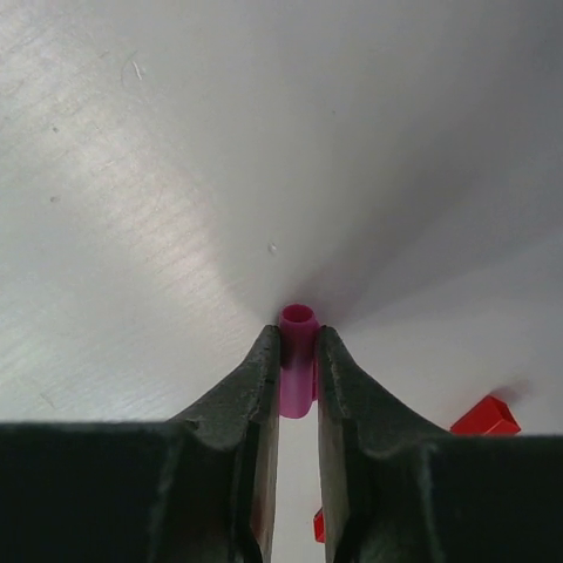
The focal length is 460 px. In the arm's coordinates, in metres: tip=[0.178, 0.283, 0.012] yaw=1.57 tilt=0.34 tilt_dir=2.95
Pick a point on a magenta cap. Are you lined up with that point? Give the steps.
Magenta cap: at (298, 325)
Where the gripper would land: (300, 333)
Error right in the picture ≈ -0.001 m
Error up in the picture ≈ 0.009 m
Picture right, in the arm's axes = (cos(yaw), sin(yaw)) = (cos(1.57), sin(1.57)) = (0.001, 1.000)
Picture up, in the arm's axes = (-sin(yaw), cos(yaw)) = (-1.000, 0.001)
Move = error right × picture right + error up × picture up = -0.001 × (0.001, 1.000) + 0.009 × (-1.000, 0.001) = (-0.009, -0.001) m
Goal = tip + move = (0.178, 0.283) + (-0.009, -0.001) = (0.169, 0.282) m
Distance to move = √((-0.009)² + (-0.001)²) = 0.009 m
Lined up (within 0.02 m)? 0.009 < 0.02, so yes
